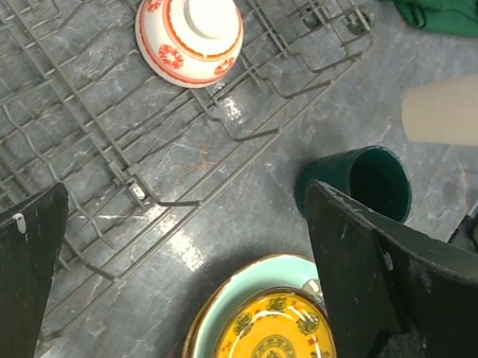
From the camera's view, which side of the glossy dark green mug faces away from the tall beige cup, left or right, so a sideways reach there won't hit the tall beige cup?
Left.

With the camera held level facing south, which way from centre lies the tall beige cup, west or east?
West.

Taking image rows numbered from the top, is the row of the tall beige cup minus the row of the glossy dark green mug negative or positive?
Negative.

If every pixel's y were replaced by height minus y, which side would the glossy dark green mug land on, right or left?
Right.

Going by the picture, should the dish rack near (1, 82) be shifted left or right to make it more off-centre?
Left.

